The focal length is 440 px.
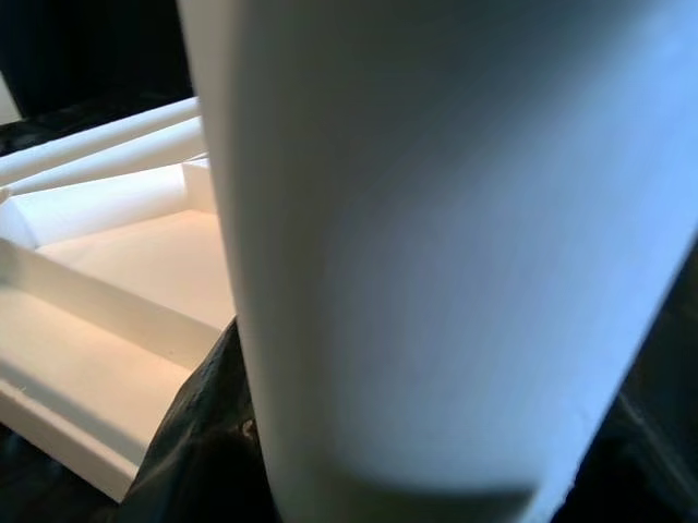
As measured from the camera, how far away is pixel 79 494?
0.132 metres

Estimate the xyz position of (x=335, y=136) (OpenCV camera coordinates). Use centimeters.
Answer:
(-0.1, -1.2, 4.4)

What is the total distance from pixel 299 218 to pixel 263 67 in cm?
1.6

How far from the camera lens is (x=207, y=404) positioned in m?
0.062

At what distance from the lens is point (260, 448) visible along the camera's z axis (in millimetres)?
61

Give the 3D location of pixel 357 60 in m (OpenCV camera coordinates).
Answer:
(0.001, -0.018, 0.041)

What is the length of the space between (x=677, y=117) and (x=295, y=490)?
64 mm

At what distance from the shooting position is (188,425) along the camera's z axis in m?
0.060

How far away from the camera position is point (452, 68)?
0.041 metres

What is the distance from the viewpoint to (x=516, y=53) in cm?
4.0

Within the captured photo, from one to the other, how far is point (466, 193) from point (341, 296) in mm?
18

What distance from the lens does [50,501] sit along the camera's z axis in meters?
0.129

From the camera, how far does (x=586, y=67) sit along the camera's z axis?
41 mm

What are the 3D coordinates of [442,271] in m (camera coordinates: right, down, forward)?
(0.010, 0.002, 0.048)

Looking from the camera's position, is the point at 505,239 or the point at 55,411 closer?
the point at 505,239

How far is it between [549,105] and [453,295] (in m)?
0.022

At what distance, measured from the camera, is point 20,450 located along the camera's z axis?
0.144 meters

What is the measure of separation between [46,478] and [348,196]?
0.494ft
